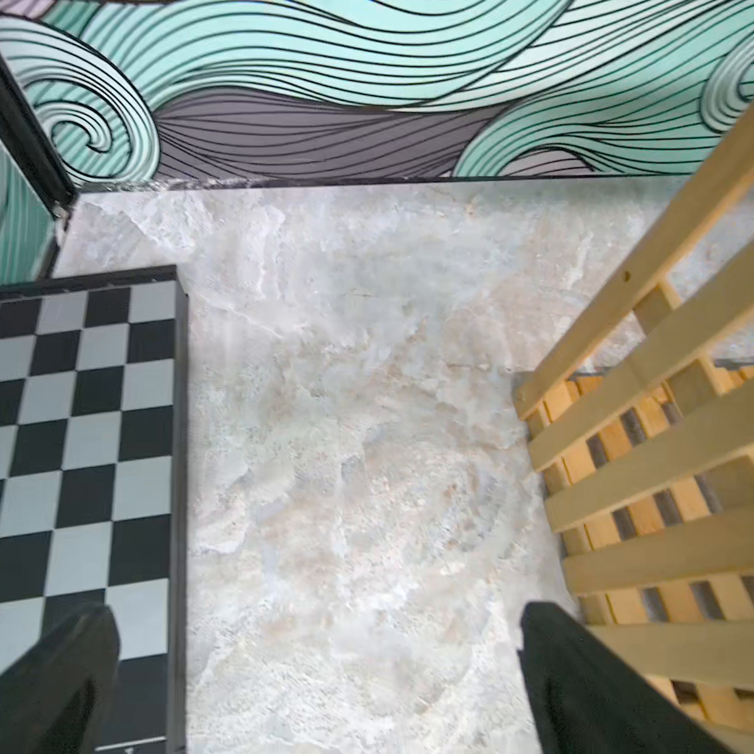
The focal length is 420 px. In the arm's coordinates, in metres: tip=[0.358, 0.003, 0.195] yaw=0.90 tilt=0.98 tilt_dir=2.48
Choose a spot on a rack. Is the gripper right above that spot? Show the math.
Rack: pixel (732, 457)
Going straight down, the gripper lands at: (319, 630)
Gap right in the image: about 0.161 m
Gap up in the image: about 0.053 m
Image right, in the arm's axes = (cos(yaw), sin(yaw)) = (cos(0.90), sin(0.90)) = (0.622, 0.783)
Image up, in the arm's axes = (-sin(yaw), cos(yaw)) = (-0.783, 0.622)
Move = gap right * image right + gap up * image up = 0.161 * (0.622, 0.783) + 0.053 * (-0.783, 0.622) = (0.059, 0.159) m
New position = tip + move = (0.358, 0.003) + (0.059, 0.159) = (0.417, 0.162) m
Length of the move = sqrt(0.059^2 + 0.159^2) = 0.170 m
Lined up (within 0.02 m)? 0.170 >= 0.02, so no
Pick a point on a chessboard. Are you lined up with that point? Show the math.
Chessboard: pixel (73, 457)
Going straight down, the gripper lands at: (319, 630)
Gap right in the image: about -0.162 m
Gap up in the image: about 0.093 m
Image right, in the arm's axes = (cos(yaw), sin(yaw)) = (cos(0.90), sin(0.90)) = (0.622, 0.783)
Image up, in the arm's axes = (-sin(yaw), cos(yaw)) = (-0.783, 0.622)
Move = gap right * image right + gap up * image up = -0.162 * (0.622, 0.783) + 0.093 * (-0.783, 0.622) = (-0.174, -0.069) m
New position = tip + move = (0.358, 0.003) + (-0.174, -0.069) = (0.184, -0.066) m
Length of the move = sqrt((-0.174)^2 + (-0.069)^2) = 0.187 m
Lined up (within 0.02 m)? 0.187 >= 0.02, so no
